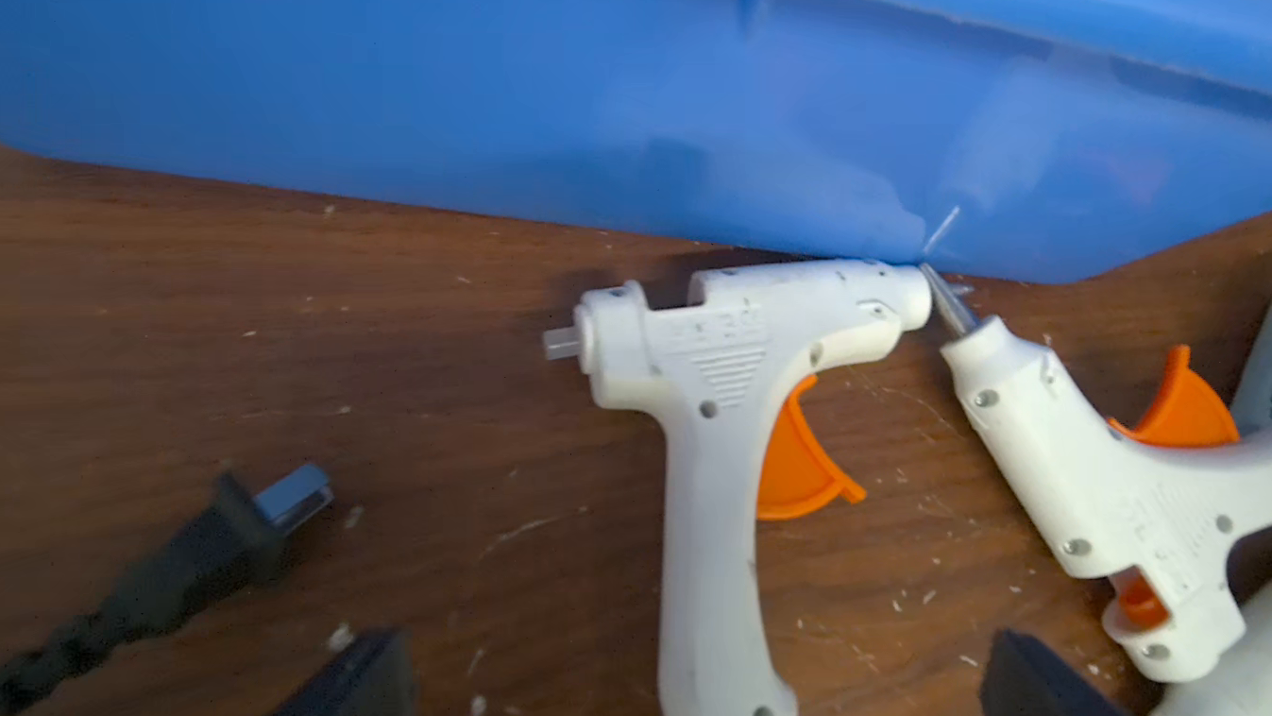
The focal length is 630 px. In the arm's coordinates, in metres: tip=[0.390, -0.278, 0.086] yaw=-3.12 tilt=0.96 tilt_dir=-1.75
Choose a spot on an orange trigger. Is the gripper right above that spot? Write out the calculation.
Orange trigger: at (793, 468)
Where the gripper would land: (610, 633)
Error right in the picture ≈ 0.044 m
Error up in the picture ≈ 0.035 m
Picture right, in the arm's axes = (cos(yaw), sin(yaw)) = (cos(-3.12), sin(-3.12)) = (-1.000, -0.022)
Picture up, in the arm's axes = (-sin(yaw), cos(yaw)) = (0.022, -1.000)
Move = error right · picture right + error up · picture up = 0.044 · (-1.000, -0.022) + 0.035 · (0.022, -1.000) = (-0.043, -0.036) m
Goal = tip + move = (0.390, -0.278) + (-0.043, -0.036) = (0.347, -0.314) m
Distance to move = √((-0.043)² + (-0.036)²) = 0.056 m
Lined up (within 0.02 m)? 0.056 ≥ 0.02, so no
